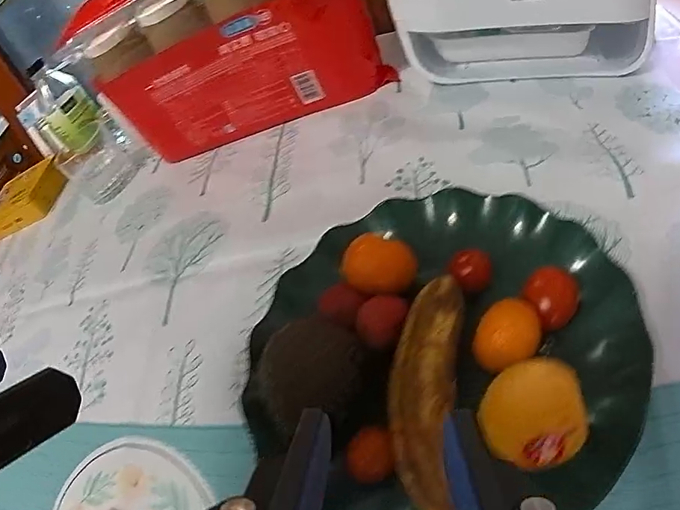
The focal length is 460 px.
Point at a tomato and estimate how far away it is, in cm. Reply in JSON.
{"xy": [551, 290], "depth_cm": 24.7}
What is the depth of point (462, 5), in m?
0.328
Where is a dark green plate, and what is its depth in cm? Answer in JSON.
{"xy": [605, 343], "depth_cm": 23.2}
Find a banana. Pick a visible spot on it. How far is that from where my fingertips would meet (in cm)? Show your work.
Where the fingertips would meet: at (388, 428), depth ≈ 12.9 cm
Banana: at (422, 390), depth ≈ 22.8 cm
Ahead = object depth − fingertip depth = 22.8 − 12.9 = 9.9 cm
Right of the fingertips ≈ 1.8 cm
Down from the fingertips ≈ 0.8 cm
Straight-line distance = √(ahead² + right² + down²) = √(9.9² + 1.8² + 0.8²) = 10.1 cm
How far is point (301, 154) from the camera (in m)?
0.428
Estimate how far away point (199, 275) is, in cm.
37.6
